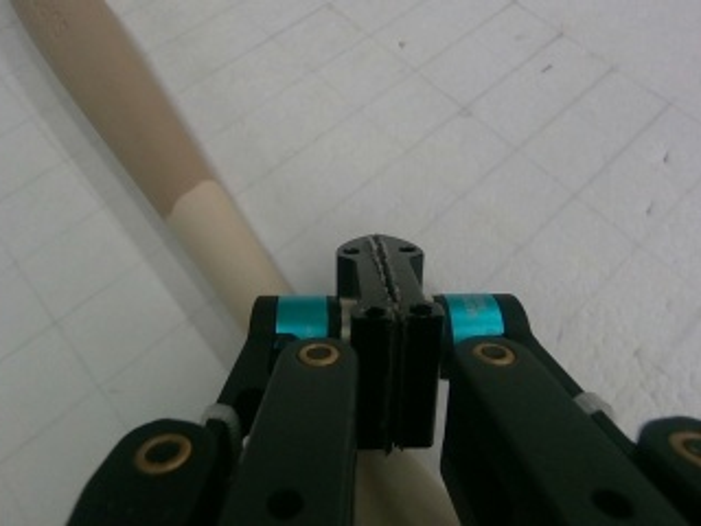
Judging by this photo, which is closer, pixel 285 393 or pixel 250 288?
pixel 285 393

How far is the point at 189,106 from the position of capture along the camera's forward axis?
0.432 feet

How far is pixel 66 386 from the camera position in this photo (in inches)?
3.90

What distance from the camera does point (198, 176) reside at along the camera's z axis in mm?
119

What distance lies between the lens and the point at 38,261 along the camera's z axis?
0.111 meters

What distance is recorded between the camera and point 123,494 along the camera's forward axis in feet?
0.160

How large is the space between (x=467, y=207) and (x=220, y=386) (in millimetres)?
74

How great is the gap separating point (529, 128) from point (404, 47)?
4.5 centimetres

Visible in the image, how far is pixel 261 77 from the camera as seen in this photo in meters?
0.137

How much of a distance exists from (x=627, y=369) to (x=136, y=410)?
0.106m

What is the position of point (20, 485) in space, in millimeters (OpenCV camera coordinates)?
(-66, 44, 91)

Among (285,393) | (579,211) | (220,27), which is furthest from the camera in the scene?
(220,27)

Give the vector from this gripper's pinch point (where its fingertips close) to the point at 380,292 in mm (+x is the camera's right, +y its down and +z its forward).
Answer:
(2, -1, -32)

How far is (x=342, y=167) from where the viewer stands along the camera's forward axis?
0.411 feet

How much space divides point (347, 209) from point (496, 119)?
0.052 m

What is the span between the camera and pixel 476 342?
0.072 m

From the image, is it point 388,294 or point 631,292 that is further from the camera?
point 631,292

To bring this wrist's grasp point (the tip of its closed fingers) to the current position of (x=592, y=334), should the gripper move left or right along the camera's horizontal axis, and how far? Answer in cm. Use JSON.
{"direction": "right", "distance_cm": 5.1}

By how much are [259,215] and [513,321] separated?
0.218 feet

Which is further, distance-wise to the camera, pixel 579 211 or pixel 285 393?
pixel 579 211

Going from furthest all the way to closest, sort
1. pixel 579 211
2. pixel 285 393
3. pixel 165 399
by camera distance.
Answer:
pixel 579 211, pixel 165 399, pixel 285 393

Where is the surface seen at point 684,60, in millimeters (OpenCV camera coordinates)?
(101, -62, 149)

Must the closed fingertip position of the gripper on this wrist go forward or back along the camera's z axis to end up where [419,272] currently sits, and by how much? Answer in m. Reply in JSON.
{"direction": "back", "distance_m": 0.021}

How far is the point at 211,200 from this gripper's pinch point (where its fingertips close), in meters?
0.043

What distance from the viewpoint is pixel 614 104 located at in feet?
0.459

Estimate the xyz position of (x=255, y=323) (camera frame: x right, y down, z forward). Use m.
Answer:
(-0.016, 0.010, 0.080)

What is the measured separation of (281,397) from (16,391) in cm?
7.4
